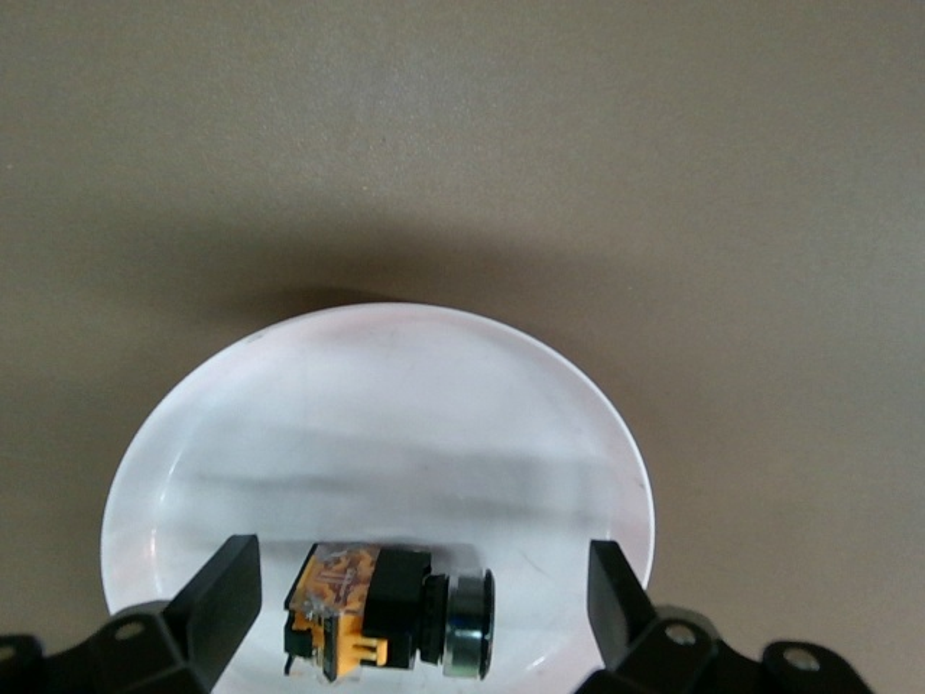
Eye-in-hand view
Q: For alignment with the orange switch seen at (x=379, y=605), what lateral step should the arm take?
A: left by 1.7 centimetres
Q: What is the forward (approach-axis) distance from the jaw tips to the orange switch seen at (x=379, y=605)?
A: 1.2 centimetres
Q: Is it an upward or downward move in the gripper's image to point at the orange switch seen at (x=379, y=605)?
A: down
